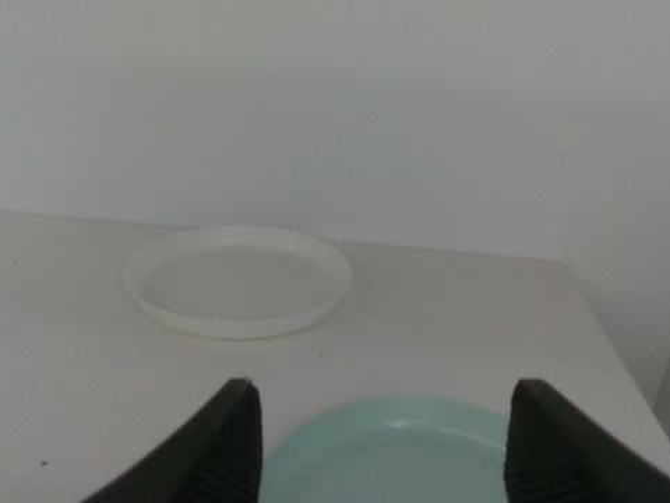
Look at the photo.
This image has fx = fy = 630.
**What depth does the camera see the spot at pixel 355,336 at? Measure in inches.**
About 19.6 in from the camera.

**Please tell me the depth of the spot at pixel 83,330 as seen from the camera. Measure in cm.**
Approximately 47.1 cm.

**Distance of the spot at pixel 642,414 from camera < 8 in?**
nope

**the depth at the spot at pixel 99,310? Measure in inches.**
Somewhere near 19.5 in.

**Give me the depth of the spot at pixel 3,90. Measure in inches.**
The spot at pixel 3,90 sits about 24.3 in away.

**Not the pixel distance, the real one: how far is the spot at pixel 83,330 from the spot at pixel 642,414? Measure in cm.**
Around 40.3 cm.

